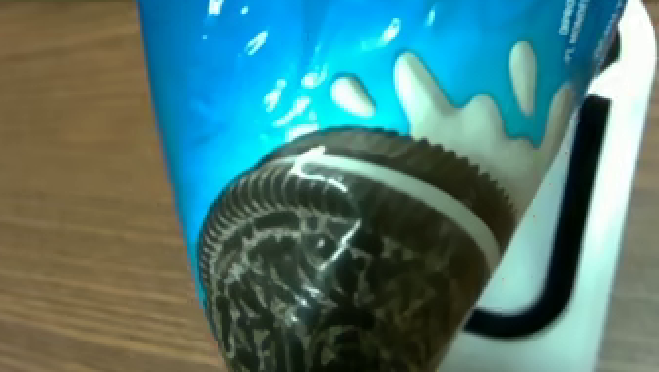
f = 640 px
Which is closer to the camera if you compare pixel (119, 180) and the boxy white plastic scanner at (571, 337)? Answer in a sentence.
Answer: Between the boxy white plastic scanner at (571, 337) and pixel (119, 180), the nearer to the camera turns out to be the boxy white plastic scanner at (571, 337).
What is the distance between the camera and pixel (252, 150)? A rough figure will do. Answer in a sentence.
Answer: Seen from the camera, pixel (252, 150) lies at a depth of 3 in.
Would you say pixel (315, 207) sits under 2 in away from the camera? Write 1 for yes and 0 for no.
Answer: 0
